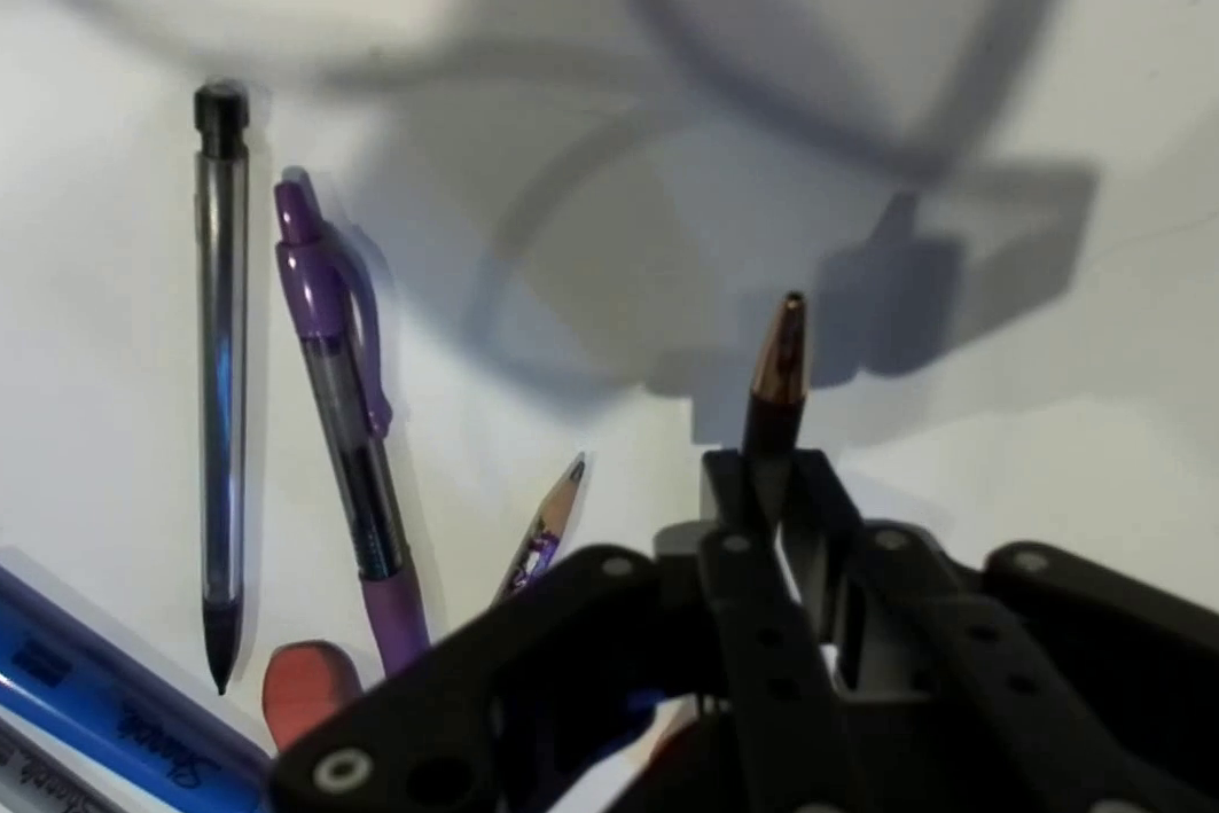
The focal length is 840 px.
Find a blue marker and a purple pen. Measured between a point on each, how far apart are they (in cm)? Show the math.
Blue marker: at (81, 687), depth: about 19.5 cm
Purple pen: at (341, 423), depth: about 17.6 cm
Offset in the image plane: about 9.0 cm
Depth offset = 19.5 - 17.6 = 1.9 cm
Total distance = sqrt(offset in the image plane^2 + depth offset^2) = sqrt(9.0^2 + 1.9^2) = 9.2 cm
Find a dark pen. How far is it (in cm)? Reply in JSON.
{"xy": [780, 391], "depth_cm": 15.5}
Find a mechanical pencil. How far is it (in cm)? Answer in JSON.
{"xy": [224, 378], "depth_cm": 17.2}
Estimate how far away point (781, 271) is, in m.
0.177
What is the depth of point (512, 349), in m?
0.180
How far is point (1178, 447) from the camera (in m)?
0.208
